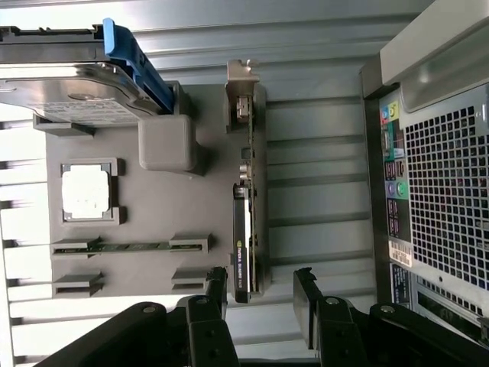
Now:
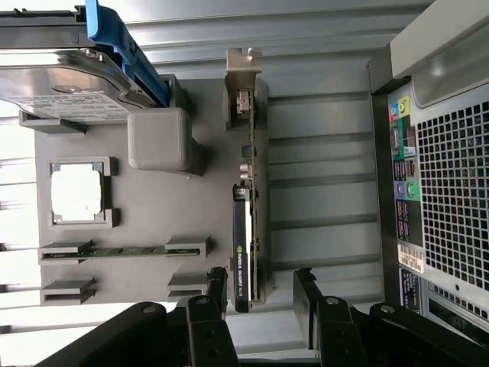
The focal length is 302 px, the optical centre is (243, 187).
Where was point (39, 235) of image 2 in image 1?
[50, 231]
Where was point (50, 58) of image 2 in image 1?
[69, 71]
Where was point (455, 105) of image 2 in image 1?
[440, 110]
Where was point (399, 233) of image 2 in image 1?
[390, 230]
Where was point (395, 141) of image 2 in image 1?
[386, 143]
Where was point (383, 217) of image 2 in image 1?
[375, 215]
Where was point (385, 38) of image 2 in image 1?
[377, 45]
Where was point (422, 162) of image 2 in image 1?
[410, 163]
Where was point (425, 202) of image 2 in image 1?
[412, 201]
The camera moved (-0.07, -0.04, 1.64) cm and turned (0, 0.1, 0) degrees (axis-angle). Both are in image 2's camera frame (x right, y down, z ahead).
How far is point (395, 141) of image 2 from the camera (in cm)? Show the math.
Same point in image 1: (386, 143)
Lens distortion: small
Without the rotation = (386, 143) rotated by (0, -0.1, 0) degrees = (385, 143)
Disparity in x = 385 - 395 = -10 px
Pixels from centre = 385 - 243 = 142 px
Depth = (focal length × move right - pixels from centre × move ahead) / disparity = (302 × (-0.07) - 142 × 1.64) / (-10) = (-21.14 - 232.88) / (-10) = -254.02 / (-10) = 25.4 cm
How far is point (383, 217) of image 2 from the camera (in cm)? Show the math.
Same point in image 1: (375, 215)
Lens distortion: small
Without the rotation = (375, 215) rotated by (0, -0.1, 0) degrees = (374, 215)
Disparity in x = 374 - 383 = -9 px, too small to triangulate
Estimated depth ≈ 27.4 cm
